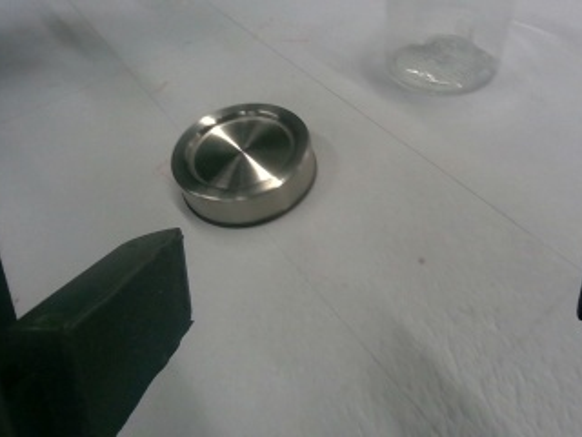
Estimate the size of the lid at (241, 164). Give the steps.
Real span ~ 6.6 cm
Edge pixels: (180, 185), (310, 142)
Span in pixels = sqrt((310 - 180)**2 + (185 - 142)**2) = 137 px
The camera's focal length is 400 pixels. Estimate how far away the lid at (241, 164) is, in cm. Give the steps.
Distance from the camera = focal length * real span / span in pixels = 400 * 6.6 / 137 = 19.3 cm
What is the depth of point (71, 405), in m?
0.054
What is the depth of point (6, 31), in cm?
32.4
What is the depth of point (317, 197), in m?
0.204
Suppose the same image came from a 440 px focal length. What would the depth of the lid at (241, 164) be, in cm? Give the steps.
Distance from the camera = focal length * real span / span in pixels = 440 * 6.6 / 137 = 21.2 cm
